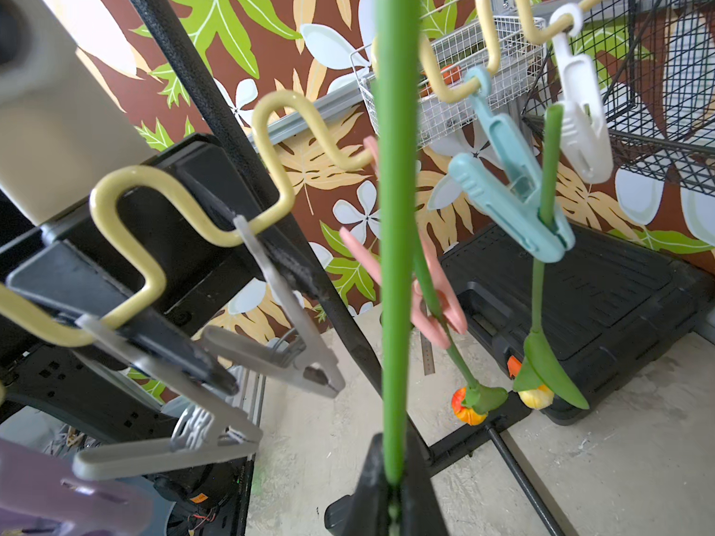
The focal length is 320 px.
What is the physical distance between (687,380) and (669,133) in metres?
0.290

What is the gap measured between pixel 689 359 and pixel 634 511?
0.673 feet

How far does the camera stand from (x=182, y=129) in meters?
0.574

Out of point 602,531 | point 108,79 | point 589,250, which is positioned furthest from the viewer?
point 108,79

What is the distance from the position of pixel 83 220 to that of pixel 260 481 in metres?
0.541

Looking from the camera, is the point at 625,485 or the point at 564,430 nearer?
the point at 625,485

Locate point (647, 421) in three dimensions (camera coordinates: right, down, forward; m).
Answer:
(0.352, 0.173, 0.345)

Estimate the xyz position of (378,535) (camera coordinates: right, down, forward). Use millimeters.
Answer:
(4, 49, 61)

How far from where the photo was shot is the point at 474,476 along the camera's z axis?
39.4cm

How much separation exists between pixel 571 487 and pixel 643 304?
0.754 feet

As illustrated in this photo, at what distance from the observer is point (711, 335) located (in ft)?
1.241

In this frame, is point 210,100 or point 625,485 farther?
point 625,485

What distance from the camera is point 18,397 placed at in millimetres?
395

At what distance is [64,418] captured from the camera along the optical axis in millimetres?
420

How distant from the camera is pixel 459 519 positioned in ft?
1.212

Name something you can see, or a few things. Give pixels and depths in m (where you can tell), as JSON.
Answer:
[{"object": "blue clothespin", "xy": [513, 204]}, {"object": "black case", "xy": [577, 291], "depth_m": 0.431}, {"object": "pink clothespin", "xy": [451, 299]}, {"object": "grey clothespin", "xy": [320, 359], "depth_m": 0.132}]

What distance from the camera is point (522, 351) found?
15.83 inches

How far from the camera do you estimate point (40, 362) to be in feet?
1.328
